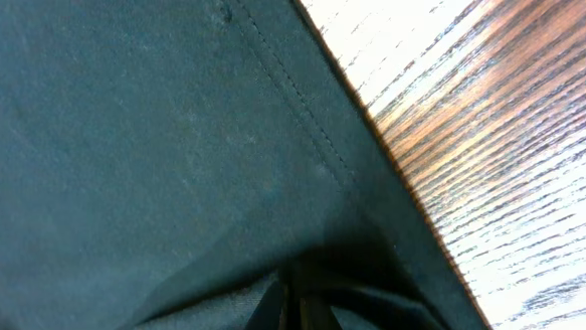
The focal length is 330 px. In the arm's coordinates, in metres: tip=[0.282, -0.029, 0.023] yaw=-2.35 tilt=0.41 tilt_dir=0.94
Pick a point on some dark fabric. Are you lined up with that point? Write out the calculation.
Dark fabric: at (180, 160)
Spot straight below the gripper: (326, 237)
Gap right in the image: about -0.068 m
Gap up in the image: about 0.017 m
Image right, in the arm's axes = (cos(yaw), sin(yaw)) = (cos(-2.35), sin(-2.35)) = (-0.703, -0.711)
Image up, in the arm's axes = (-sin(yaw), cos(yaw)) = (0.711, -0.703)
Move = gap right * image right + gap up * image up = -0.068 * (-0.703, -0.711) + 0.017 * (0.711, -0.703) = (0.060, 0.036) m
New position = tip + move = (0.282, -0.029) + (0.060, 0.036) = (0.342, 0.007) m
Distance to move = sqrt(0.060^2 + 0.036^2) = 0.070 m
Lined up (within 0.02 m)? 0.070 >= 0.02, so no
